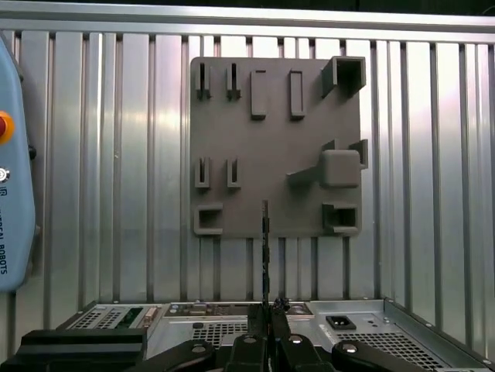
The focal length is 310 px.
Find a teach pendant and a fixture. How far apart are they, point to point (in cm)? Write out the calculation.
Teach pendant: pixel (11, 194), depth ≈ 31.6 cm
Fixture: pixel (271, 154), depth ≈ 36.9 cm
Difference in the image plane ≈ 27.9 cm
Depth difference = 36.9 - 31.6 = 5.3 cm
Total distance = √(difference in the image plane² + depth difference²) = √(27.9² + 5.3²) = 28.4 cm
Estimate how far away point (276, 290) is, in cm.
36.9
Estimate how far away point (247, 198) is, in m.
0.366
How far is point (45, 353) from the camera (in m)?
0.216
